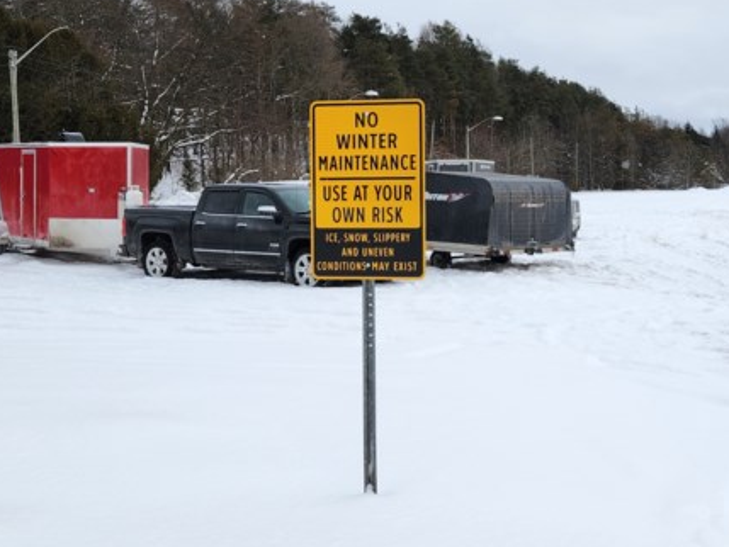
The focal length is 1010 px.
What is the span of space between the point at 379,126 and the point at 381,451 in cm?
225

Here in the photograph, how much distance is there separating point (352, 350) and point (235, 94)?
154ft

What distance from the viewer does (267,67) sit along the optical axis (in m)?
57.6

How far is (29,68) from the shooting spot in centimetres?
4607

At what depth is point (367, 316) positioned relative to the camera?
5695 millimetres

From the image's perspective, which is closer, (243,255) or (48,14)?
(243,255)

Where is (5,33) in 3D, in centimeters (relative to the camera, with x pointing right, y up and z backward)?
(-1540, 1048, -4500)

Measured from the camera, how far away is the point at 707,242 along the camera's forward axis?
24.8m

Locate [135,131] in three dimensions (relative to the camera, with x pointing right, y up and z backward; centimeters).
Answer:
(-1076, 680, -4895)

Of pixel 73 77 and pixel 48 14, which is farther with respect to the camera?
pixel 48 14

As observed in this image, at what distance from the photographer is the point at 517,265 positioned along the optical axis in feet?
66.0

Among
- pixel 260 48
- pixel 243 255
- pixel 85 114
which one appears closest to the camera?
pixel 243 255

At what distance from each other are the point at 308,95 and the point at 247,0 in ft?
21.9

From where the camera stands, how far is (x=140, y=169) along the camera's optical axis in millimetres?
21499

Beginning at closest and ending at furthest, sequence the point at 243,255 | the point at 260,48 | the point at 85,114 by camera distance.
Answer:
the point at 243,255, the point at 85,114, the point at 260,48

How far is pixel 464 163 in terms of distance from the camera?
99.7ft

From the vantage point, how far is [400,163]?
551 cm

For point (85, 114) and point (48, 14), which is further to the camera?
point (48, 14)

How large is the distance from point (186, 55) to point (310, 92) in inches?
346

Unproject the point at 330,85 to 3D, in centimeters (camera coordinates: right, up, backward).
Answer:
(-206, 1172, -6268)

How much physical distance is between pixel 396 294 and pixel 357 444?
359 inches

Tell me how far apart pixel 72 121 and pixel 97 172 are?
27348 millimetres

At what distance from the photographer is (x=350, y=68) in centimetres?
7819
